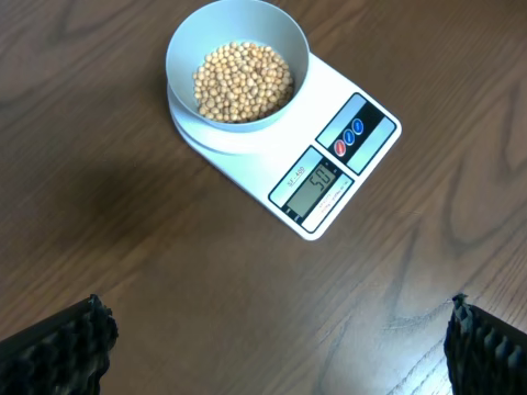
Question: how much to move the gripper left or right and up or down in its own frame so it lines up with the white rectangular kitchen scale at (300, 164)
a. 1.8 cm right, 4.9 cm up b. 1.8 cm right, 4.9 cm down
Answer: b. 1.8 cm right, 4.9 cm down

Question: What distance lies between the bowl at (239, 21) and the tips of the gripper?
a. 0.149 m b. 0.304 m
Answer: b. 0.304 m

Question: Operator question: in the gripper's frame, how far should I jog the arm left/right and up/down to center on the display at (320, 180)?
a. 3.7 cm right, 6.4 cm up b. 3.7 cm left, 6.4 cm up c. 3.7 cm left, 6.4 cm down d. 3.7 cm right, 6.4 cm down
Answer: d. 3.7 cm right, 6.4 cm down

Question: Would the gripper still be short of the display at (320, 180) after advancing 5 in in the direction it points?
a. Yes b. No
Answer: a. Yes

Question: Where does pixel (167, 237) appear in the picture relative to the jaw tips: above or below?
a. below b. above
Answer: b. above

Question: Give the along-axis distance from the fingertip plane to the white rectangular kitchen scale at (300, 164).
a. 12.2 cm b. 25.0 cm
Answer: b. 25.0 cm

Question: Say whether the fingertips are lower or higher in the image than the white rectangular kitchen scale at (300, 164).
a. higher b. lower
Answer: b. lower

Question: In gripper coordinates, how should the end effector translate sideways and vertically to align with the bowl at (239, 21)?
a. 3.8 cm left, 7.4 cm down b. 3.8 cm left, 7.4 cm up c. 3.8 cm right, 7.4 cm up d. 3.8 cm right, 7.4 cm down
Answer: b. 3.8 cm left, 7.4 cm up

